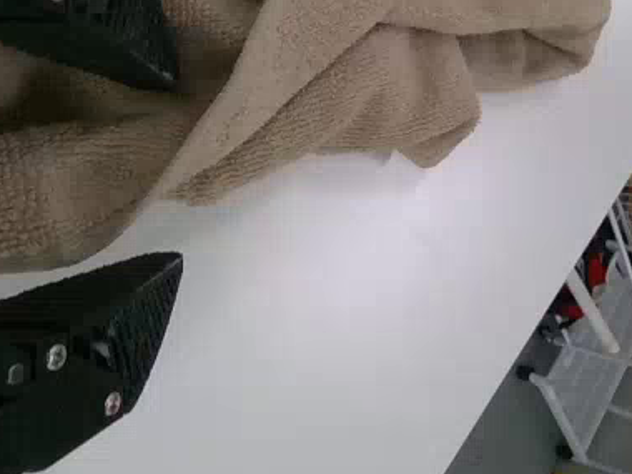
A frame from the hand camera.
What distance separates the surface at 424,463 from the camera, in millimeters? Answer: 359
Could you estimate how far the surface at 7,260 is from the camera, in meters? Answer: 0.181
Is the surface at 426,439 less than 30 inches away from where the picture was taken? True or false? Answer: True
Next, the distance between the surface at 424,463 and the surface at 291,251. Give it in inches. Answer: 5.9
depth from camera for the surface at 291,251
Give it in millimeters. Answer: 290
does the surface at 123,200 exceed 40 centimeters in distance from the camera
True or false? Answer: False
